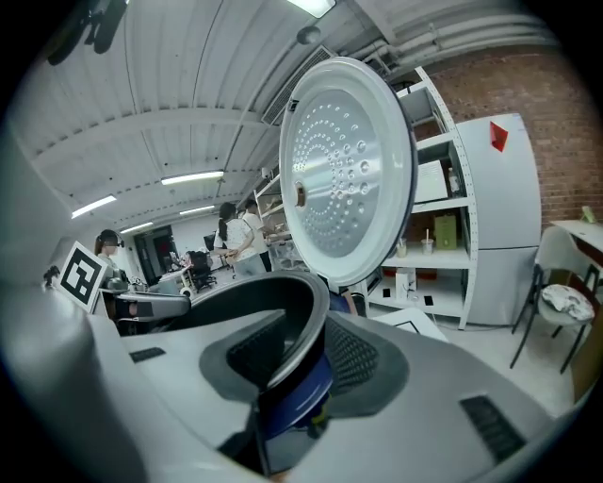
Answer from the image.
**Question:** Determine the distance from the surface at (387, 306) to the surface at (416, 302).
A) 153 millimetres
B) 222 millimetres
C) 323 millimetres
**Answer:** C

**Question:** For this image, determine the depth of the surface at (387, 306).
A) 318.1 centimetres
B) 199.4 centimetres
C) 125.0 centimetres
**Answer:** C

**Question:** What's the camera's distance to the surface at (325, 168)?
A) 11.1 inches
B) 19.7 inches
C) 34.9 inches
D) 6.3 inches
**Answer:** D

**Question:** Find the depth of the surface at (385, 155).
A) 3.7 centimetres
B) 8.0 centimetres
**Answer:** B

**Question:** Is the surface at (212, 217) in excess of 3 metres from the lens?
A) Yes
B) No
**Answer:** A

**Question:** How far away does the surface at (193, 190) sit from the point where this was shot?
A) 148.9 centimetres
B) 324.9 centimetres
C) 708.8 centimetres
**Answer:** B

